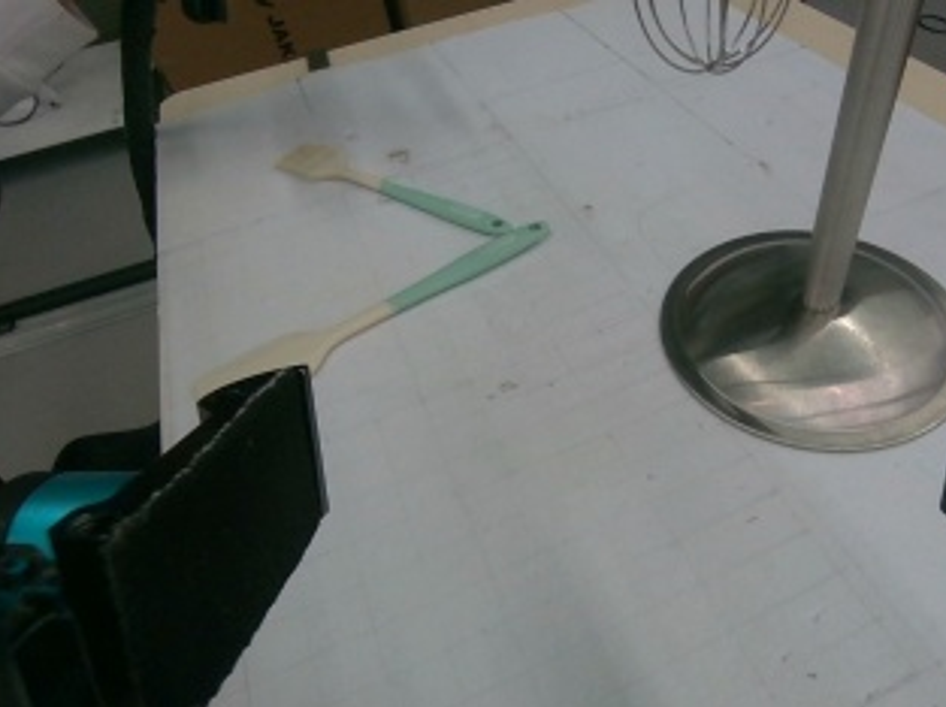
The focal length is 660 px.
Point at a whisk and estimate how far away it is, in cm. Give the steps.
Pixel: (702, 37)
Edges: (648, 37), (769, 37)
Size in the image = 769 - 648 = 121 px
Physical size: about 10.0 cm
Distance = focal length * physical size / size in the image = 660 * 10.0 / 121 = 54.5 cm
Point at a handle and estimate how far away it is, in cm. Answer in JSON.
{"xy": [442, 206], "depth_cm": 41.4}
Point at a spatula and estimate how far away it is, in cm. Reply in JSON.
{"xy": [315, 161], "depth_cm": 46.5}
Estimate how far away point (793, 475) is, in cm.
27.2
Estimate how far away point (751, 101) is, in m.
0.477
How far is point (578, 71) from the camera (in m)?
0.532
